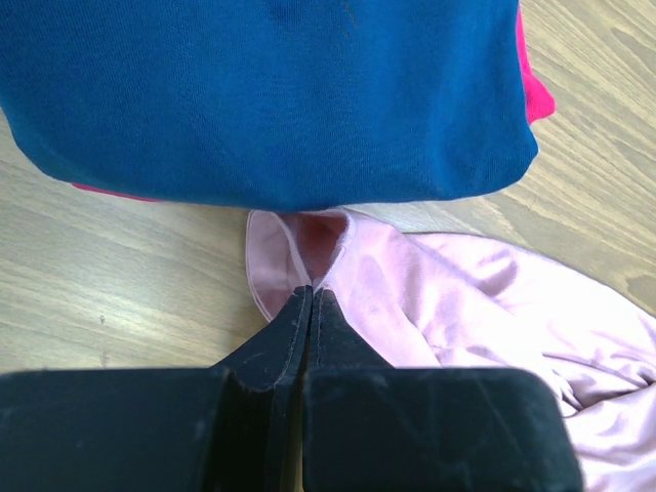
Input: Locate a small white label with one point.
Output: I don't see any small white label in this image.
